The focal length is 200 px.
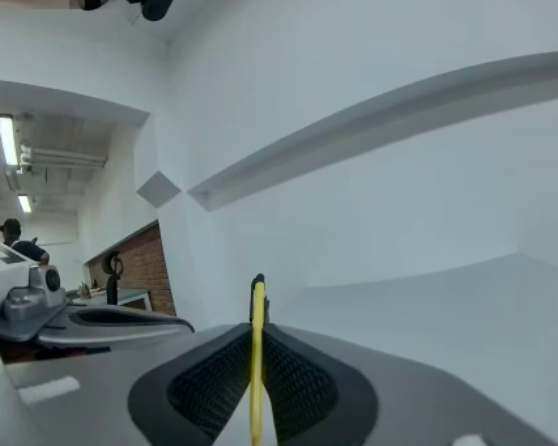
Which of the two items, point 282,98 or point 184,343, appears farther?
point 282,98

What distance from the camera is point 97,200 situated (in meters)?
2.676

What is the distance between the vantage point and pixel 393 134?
71.9 cm

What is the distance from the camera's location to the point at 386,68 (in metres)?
0.587

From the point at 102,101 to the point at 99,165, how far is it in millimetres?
2279

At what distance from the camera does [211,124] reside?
1043mm

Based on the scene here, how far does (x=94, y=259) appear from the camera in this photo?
10.525 ft

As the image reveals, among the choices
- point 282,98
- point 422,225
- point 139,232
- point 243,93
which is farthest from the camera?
point 139,232

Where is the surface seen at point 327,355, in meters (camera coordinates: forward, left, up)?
(0.073, -0.021, -0.056)

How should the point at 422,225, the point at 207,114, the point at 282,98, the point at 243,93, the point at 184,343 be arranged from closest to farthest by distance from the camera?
the point at 184,343 → the point at 422,225 → the point at 282,98 → the point at 243,93 → the point at 207,114

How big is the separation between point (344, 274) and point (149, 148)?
4.567 feet

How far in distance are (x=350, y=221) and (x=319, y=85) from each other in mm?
588

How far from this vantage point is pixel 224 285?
48.36 inches

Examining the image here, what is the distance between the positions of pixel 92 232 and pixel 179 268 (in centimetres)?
356.6

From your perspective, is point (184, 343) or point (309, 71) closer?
point (184, 343)

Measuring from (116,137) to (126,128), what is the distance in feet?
1.246

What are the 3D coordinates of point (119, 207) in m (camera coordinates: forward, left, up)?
(2.007, 1.953, 0.206)

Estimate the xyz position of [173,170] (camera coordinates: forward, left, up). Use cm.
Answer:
(113.2, 66.5, 33.6)

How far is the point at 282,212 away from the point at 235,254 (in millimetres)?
407

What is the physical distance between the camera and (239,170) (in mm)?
1068

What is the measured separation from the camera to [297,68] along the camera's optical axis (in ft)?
2.507

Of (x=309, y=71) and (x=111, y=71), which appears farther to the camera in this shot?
(x=111, y=71)

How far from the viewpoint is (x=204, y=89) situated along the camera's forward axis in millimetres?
1069
